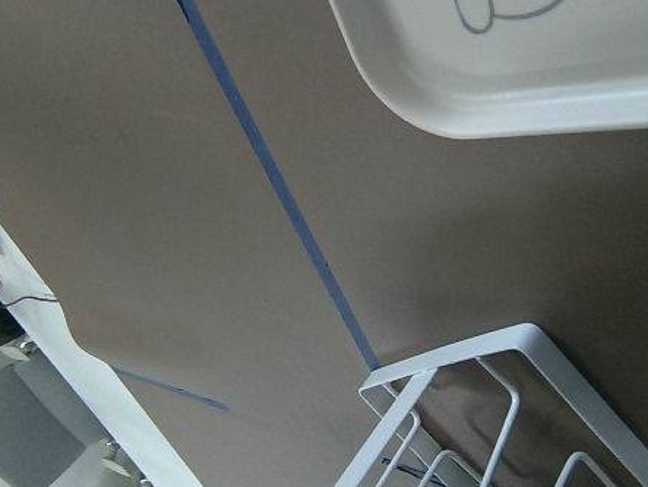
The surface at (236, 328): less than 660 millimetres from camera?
yes
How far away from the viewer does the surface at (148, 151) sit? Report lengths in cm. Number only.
37.3
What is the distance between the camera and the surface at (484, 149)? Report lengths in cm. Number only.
23.0
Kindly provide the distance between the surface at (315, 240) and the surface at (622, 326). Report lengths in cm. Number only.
14.5
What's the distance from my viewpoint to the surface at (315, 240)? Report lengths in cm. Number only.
32.8
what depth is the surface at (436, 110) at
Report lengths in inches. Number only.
8.7
